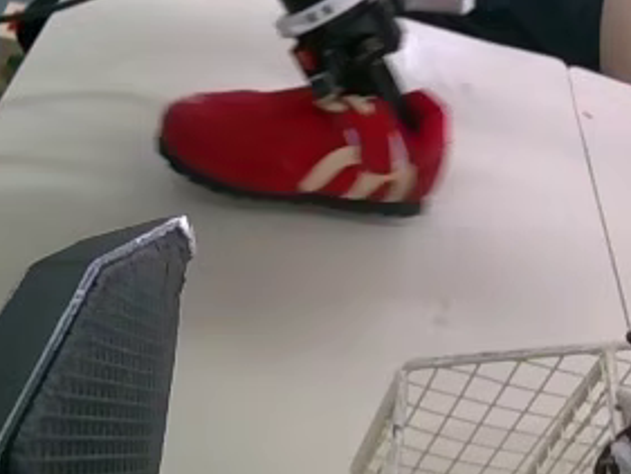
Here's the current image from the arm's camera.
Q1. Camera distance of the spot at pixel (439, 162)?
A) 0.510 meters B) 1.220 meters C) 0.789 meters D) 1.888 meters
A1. A

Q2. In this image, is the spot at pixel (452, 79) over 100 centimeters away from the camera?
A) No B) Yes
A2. A

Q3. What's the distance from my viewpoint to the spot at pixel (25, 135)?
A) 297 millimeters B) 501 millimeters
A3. B

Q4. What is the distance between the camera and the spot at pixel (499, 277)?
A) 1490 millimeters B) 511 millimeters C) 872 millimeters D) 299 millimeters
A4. B

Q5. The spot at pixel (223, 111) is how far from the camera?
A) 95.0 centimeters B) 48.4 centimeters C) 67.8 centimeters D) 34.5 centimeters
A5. B

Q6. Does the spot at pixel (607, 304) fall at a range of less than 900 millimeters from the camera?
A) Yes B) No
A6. A

